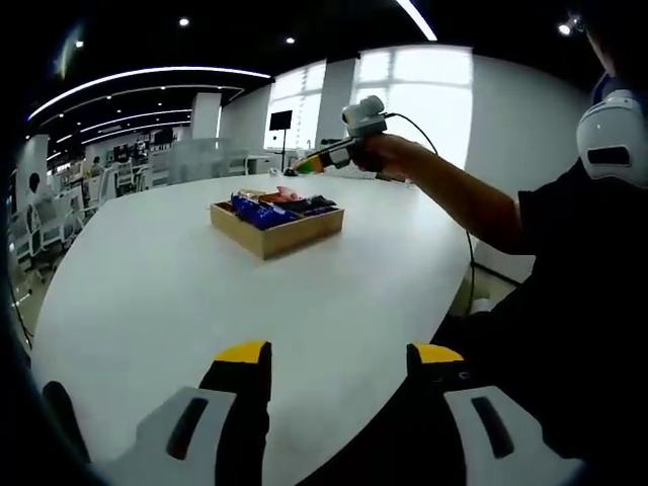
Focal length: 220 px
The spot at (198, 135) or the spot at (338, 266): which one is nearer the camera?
spot at (338, 266)
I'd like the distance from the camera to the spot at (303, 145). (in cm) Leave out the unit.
346
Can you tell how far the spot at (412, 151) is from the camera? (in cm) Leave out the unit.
33
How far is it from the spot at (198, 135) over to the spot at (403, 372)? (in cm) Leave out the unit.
591
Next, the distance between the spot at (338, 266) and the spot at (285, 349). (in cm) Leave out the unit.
16
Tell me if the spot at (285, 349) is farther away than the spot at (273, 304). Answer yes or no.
no
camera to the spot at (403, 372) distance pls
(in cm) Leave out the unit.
16
